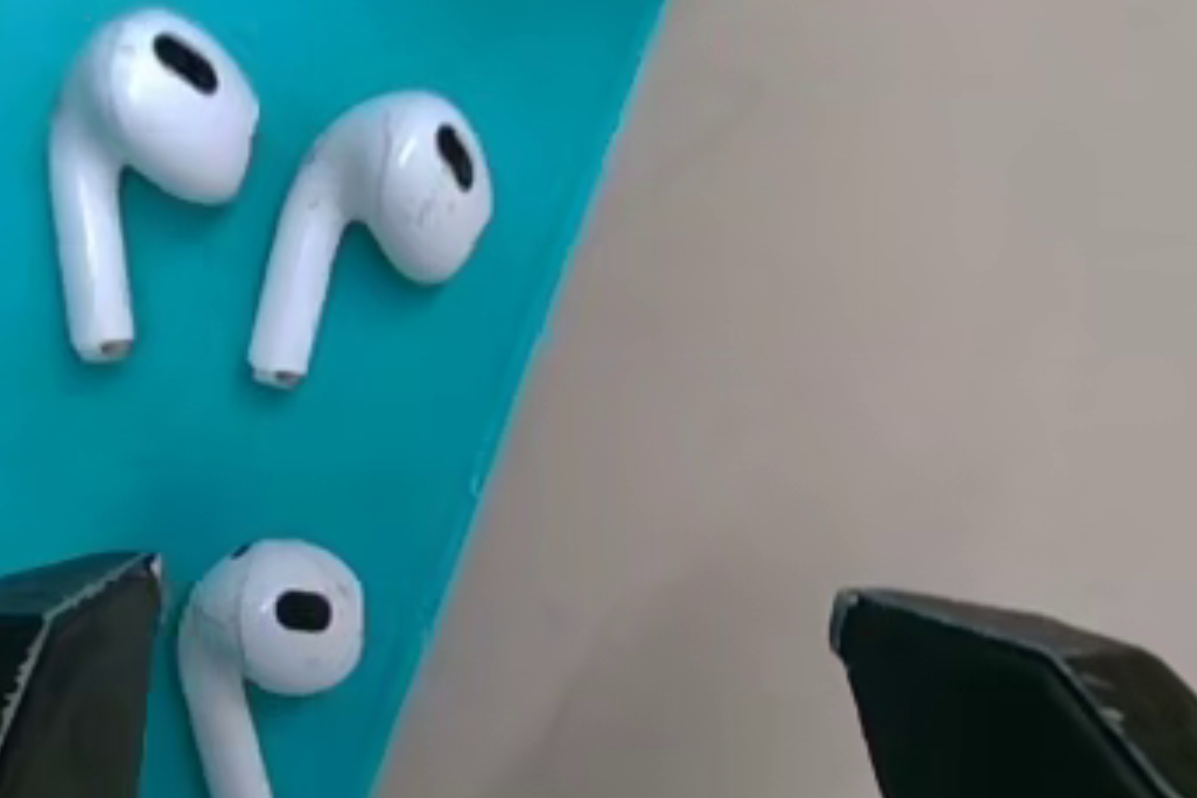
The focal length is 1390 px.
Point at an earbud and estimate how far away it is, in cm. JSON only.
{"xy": [274, 614], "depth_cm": 13.6}
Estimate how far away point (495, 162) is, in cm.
14.2
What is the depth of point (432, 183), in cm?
13.2
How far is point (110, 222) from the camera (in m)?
0.13
